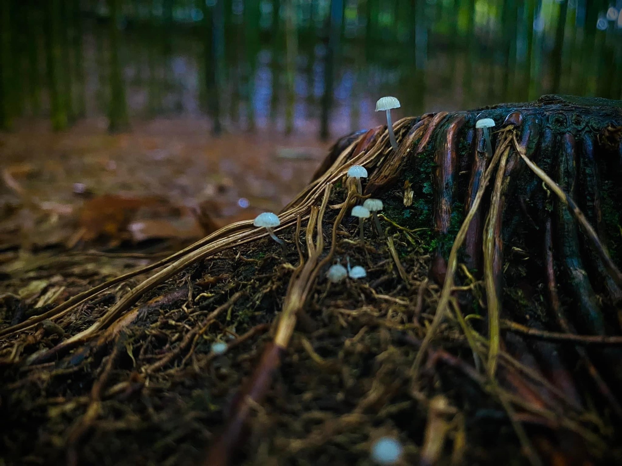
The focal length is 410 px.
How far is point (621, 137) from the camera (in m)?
0.12
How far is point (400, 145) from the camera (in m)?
0.15
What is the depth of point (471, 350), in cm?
10.0
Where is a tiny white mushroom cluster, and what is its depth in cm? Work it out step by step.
Location: (367, 213)
Edge pixels: (364, 238), (368, 199)
Span in the image = sqrt((368 - 364)^2 + (238 - 199)^2) = 39 px
Real span ≈ 1.2 cm
Depth = focal length * real span / span in the image = 410 * 1.2 / 39 = 12.6 cm
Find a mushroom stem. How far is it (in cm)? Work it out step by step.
Location: (391, 131)
Edge pixels: (387, 110), (394, 150)
Span in the image = sqrt((394 - 387)^2 + (150 - 110)^2) = 41 px
Real span ≈ 1.5 cm
Depth = focal length * real span / span in the image = 410 * 1.5 / 41 = 15.0 cm
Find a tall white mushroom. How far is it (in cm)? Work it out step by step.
Location: (388, 107)
Edge pixels: (385, 97), (394, 150)
Span in the image = sqrt((394 - 385)^2 + (150 - 97)^2) = 54 px
Real span ≈ 2.0 cm
Depth = focal length * real span / span in the image = 410 * 2.0 / 54 = 15.2 cm
